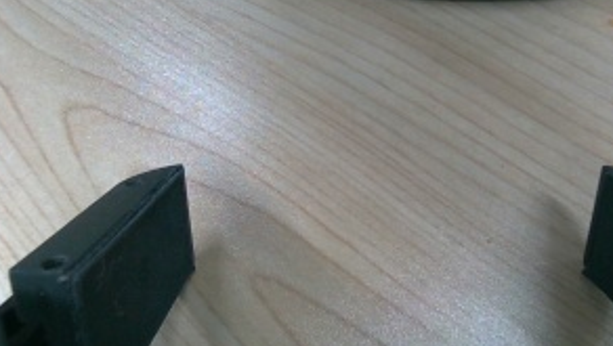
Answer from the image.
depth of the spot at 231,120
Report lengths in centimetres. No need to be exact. 12 cm
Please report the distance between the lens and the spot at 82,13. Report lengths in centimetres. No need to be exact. 14 cm
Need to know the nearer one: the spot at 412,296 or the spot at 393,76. the spot at 412,296
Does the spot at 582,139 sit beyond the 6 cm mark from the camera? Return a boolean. true
